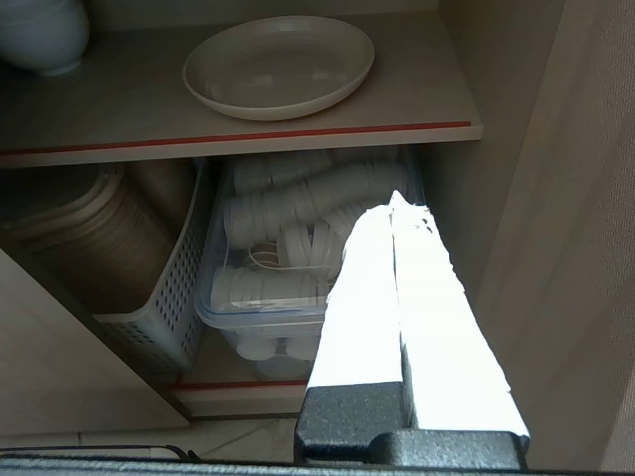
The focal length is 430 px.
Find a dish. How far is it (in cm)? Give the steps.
Pixel: (279, 65)
Opposite edges: (183, 78), (374, 59)
Span in pixels = sqrt((374 - 183)^2 + (78 - 59)^2) = 192 px
True span: about 19.9 cm
Depth = focal length * true span / span in pixels = 430 * 19.9 / 192 = 44.6 cm
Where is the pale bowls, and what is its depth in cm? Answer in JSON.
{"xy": [24, 33], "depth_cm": 43.5}
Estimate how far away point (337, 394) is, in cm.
7.2
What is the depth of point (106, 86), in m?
0.473
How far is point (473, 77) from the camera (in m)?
0.421
